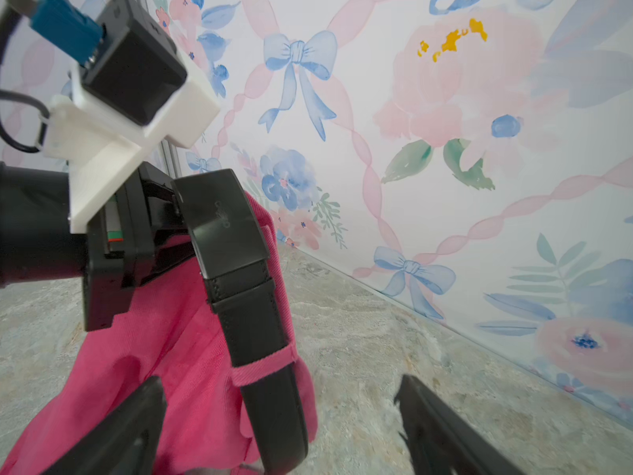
Query: Could you figure out which of the buckle at pixel (221, 218) and the point at (417, 103) is farther away?
Result: the point at (417, 103)
Query: What's the camera depth reading for the belt at pixel (251, 312)?
Result: 15 cm
Query: I'm wondering how far the point at (228, 282) is from the point at (261, 314).
Result: 3 cm
Query: How far into the scene is the point at (261, 314), counting from the camera?
Result: 15 cm
Query: Depth-wise, the point at (538, 100) or the point at (228, 282): which comes first?
Result: the point at (228, 282)
Query: What's the spatial distance between the belt at pixel (251, 312) and the buckle at pixel (221, 218)?
Result: 5 cm
